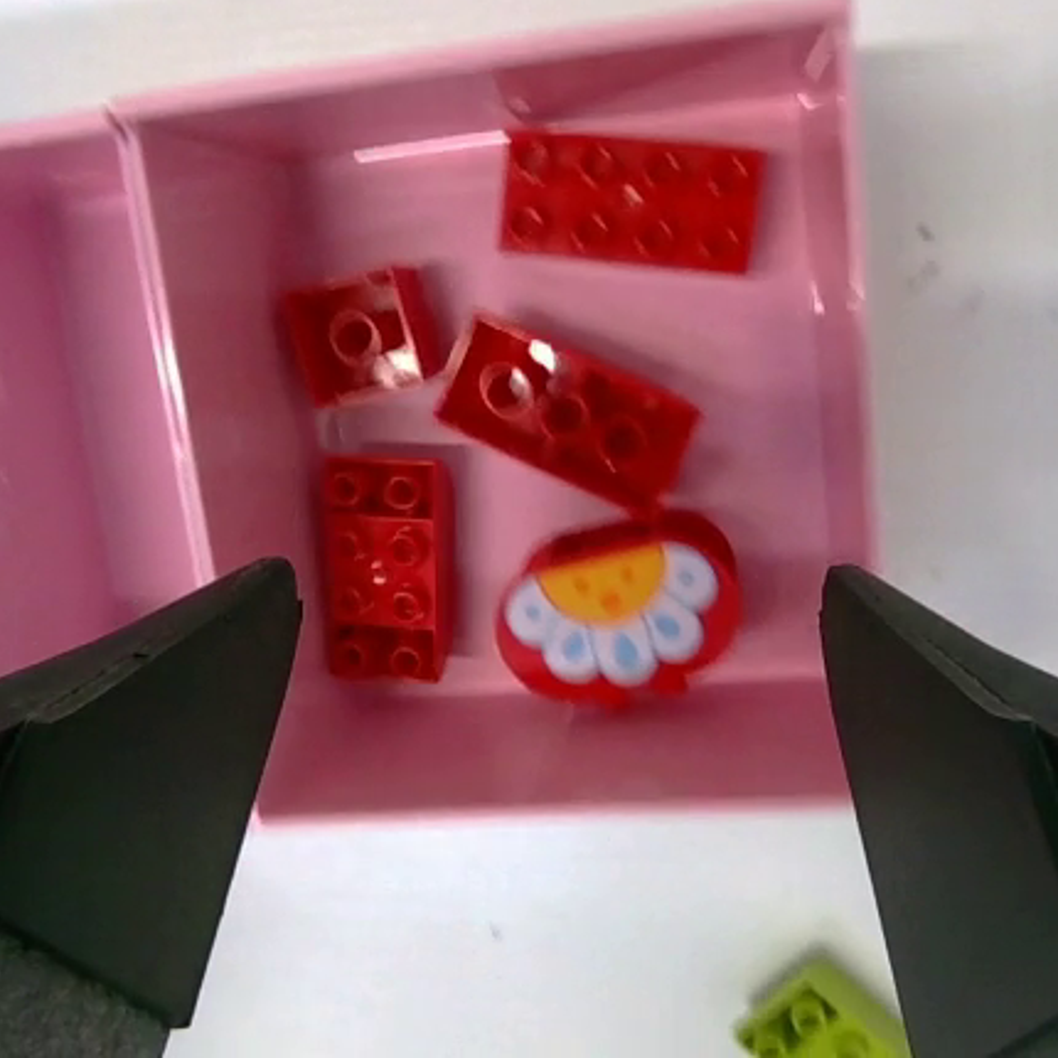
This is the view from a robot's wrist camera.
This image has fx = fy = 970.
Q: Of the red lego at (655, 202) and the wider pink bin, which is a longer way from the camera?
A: The wider pink bin.
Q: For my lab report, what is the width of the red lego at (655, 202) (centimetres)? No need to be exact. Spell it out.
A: Three centimetres.
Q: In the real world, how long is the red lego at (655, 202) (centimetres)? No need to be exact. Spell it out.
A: Six centimetres.
